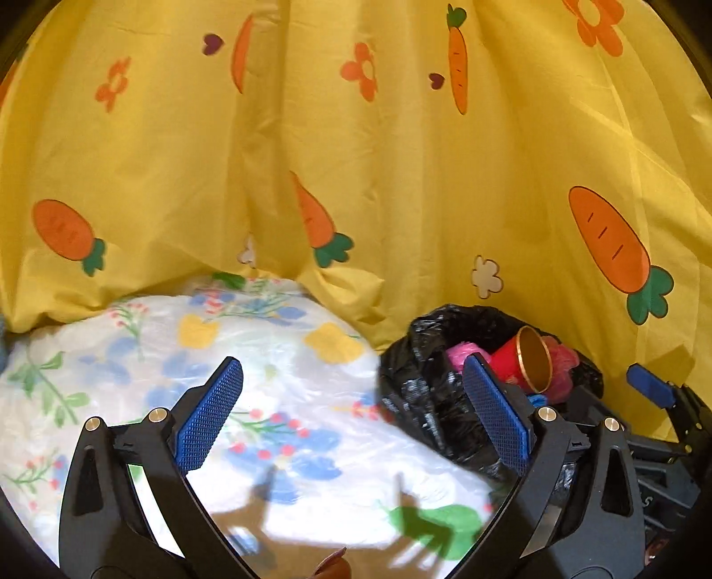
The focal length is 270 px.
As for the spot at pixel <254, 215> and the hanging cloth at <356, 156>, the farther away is the spot at pixel <254, 215>.
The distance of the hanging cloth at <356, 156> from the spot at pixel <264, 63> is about 227 mm.
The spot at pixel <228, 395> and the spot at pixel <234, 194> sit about 318 mm from each other.
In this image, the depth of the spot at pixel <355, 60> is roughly 253 mm.
